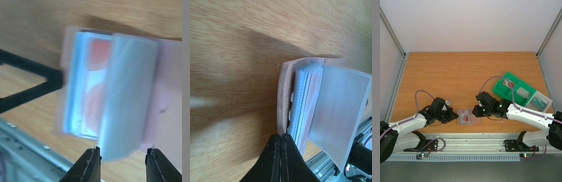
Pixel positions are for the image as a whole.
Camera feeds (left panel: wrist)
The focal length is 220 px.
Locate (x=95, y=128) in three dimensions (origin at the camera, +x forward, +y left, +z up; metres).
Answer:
(0.189, -0.005, -0.033)

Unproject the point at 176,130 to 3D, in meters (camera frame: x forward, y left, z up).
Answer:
(0.180, -0.074, -0.035)

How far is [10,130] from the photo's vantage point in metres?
0.34

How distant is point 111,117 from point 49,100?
0.12 meters

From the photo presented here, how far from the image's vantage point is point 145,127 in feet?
0.65

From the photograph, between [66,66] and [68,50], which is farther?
[68,50]

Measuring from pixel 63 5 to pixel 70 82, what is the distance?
0.315 ft

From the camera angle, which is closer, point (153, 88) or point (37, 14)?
point (153, 88)

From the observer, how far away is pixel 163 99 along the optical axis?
185 mm

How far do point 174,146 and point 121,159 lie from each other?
0.06m

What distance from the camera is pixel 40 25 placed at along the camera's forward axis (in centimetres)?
26.2

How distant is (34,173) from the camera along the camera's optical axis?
290 mm

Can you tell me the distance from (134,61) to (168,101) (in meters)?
0.05

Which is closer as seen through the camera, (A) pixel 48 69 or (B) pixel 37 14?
(A) pixel 48 69

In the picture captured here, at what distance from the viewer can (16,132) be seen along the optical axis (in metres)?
0.33

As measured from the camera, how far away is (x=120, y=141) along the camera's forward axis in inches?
6.64

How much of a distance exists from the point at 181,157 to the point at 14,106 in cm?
14.8

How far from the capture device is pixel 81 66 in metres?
0.19

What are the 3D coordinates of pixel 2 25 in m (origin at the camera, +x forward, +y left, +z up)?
(0.302, 0.117, 0.088)

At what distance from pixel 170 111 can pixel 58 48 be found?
141 millimetres

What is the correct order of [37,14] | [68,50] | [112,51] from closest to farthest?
[112,51] → [68,50] → [37,14]

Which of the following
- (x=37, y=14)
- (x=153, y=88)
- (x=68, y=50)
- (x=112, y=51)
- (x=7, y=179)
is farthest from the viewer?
(x=7, y=179)

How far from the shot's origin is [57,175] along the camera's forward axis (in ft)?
0.92
